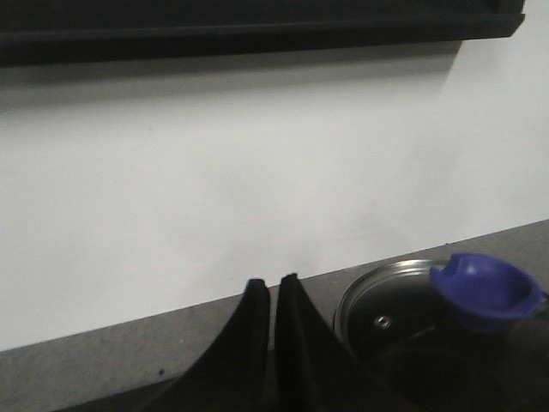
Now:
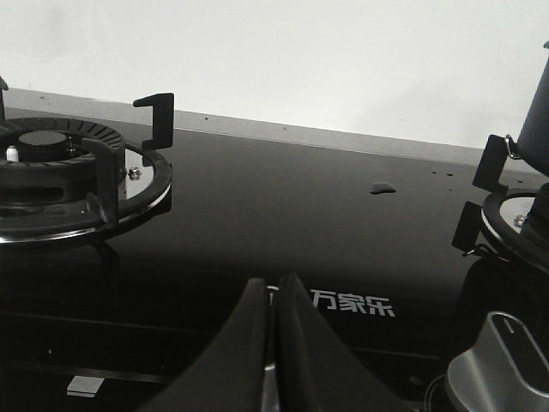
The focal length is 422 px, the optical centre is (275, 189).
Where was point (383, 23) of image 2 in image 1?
[180, 208]
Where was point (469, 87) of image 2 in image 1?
[289, 234]
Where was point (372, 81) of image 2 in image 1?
[188, 260]
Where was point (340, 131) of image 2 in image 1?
[169, 316]
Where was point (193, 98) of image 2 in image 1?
out of view
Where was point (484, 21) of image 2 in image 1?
[284, 176]
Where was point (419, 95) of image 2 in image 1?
[243, 256]
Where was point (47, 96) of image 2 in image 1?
out of view
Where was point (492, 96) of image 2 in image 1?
[313, 234]
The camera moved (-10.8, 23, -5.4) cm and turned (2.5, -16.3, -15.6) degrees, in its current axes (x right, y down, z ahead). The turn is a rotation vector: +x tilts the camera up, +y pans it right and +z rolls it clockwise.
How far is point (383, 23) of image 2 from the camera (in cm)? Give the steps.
In image 1: (180, 208)
Lens distortion: small
Without the rotation = (180, 208) rotated by (-2.5, 16.3, 15.6) degrees = (296, 216)
Parallax in y = 216 − 23 = 193 px
Pixels from centre = 216 − 189 = 27 px
Depth = (focal length × move down − pixels from centre × move ahead) ÷ parallax = (422 × 23 − 27 × (-5.4)) ÷ 193 = (9706 − (-145.8)) ÷ 193 = 9851.8 ÷ 193 = 51.0 cm
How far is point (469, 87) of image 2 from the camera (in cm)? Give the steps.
In image 1: (289, 234)
Lens distortion: small
Without the rotation = (289, 234) rotated by (-2.5, 16.3, 15.6) degrees = (396, 274)
Parallax in y = 274 − 87 = 187 px
Pixels from centre = 274 − 189 = 85 px
Depth = (focal length × move down − pixels from centre × move ahead) ÷ parallax = (422 × 23 − 85 × (-5.4)) ÷ 187 = (9706 − (-459)) ÷ 187 = 10165 ÷ 187 = 54.4 cm
